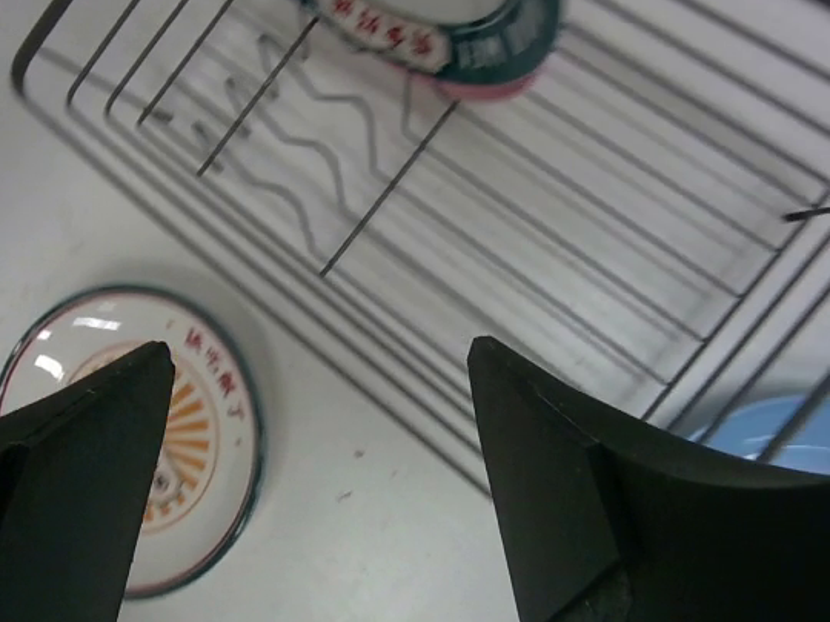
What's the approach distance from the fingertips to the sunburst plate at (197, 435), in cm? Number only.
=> 9.1
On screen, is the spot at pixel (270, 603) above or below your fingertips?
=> below
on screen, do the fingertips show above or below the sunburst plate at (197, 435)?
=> above
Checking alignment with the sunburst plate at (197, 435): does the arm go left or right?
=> left
